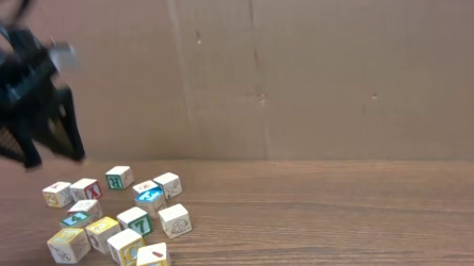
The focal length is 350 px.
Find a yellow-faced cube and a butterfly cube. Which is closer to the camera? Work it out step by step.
Yellow-faced cube: pixel (153, 263), depth ≈ 36.3 cm
Butterfly cube: pixel (68, 243), depth ≈ 40.5 cm
Depths: 36.3 < 40.5
Closer: yellow-faced cube
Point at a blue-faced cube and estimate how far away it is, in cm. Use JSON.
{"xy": [134, 219], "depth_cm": 43.9}
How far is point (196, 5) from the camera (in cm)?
56.5
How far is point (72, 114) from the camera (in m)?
0.355
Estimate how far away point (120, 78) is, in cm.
65.4
